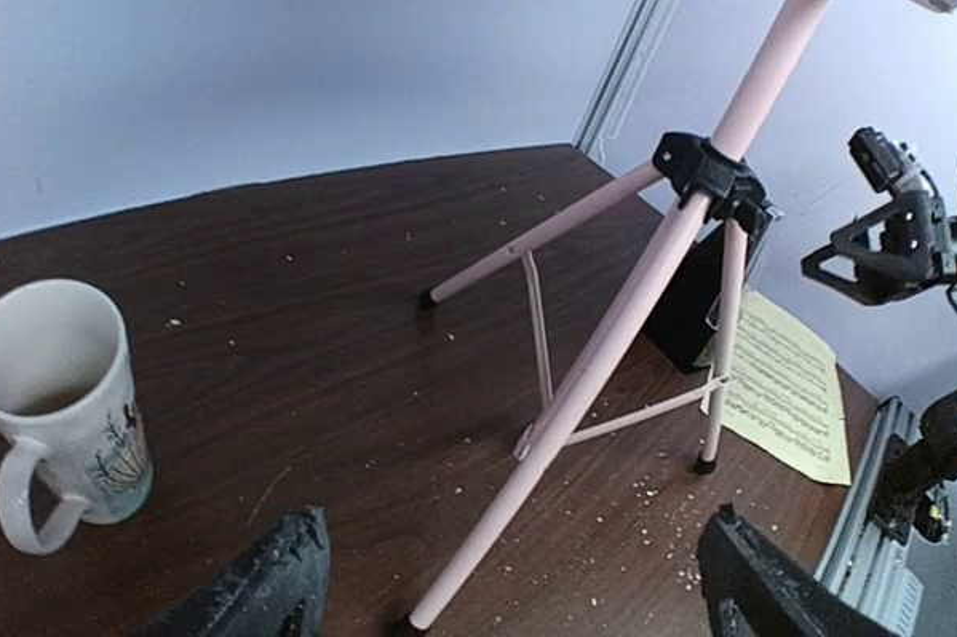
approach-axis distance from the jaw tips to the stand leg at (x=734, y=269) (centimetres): 21.0
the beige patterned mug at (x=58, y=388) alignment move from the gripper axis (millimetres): left: 274 and down: 79
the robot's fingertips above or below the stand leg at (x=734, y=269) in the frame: below
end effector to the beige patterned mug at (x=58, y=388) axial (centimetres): 12.0
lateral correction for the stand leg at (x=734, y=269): right
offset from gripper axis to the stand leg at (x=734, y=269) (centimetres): right: 12.8 and down: 3.8
